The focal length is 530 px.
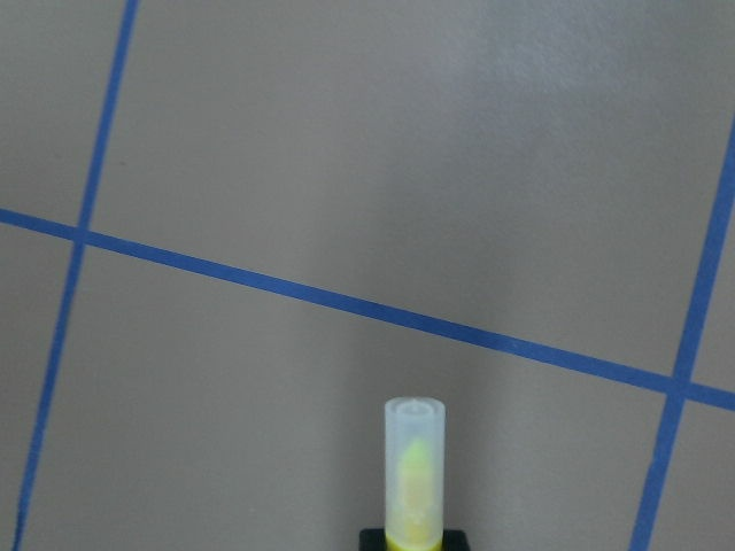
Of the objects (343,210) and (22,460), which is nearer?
(343,210)

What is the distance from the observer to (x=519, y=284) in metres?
0.321

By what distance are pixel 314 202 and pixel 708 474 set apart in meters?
0.283

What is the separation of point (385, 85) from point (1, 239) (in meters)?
0.306

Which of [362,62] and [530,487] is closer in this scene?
[530,487]

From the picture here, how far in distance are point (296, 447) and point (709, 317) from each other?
0.261m

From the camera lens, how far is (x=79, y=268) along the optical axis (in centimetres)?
38.2

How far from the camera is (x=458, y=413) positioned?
1.076ft

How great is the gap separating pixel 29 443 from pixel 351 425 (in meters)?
0.245

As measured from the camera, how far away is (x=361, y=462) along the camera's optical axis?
0.339 meters

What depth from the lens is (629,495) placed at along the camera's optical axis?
0.307 meters

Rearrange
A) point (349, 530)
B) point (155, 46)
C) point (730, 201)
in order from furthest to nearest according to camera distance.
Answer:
point (155, 46)
point (349, 530)
point (730, 201)

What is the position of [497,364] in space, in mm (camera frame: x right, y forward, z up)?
(79, 324, -56)

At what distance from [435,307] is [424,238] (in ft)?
0.144

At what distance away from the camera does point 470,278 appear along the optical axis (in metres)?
0.327

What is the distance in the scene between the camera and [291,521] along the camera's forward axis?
34.8cm

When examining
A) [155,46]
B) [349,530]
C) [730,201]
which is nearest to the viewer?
[730,201]

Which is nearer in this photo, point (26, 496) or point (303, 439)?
point (303, 439)

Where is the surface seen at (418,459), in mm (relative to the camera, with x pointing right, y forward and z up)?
(15, 154, -54)

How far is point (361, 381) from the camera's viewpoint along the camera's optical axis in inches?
13.39

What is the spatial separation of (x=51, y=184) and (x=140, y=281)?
4.07 inches

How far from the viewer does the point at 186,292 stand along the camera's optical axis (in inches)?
14.39

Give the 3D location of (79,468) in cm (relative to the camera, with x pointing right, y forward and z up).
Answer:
(-20.7, 38.0, -14.1)
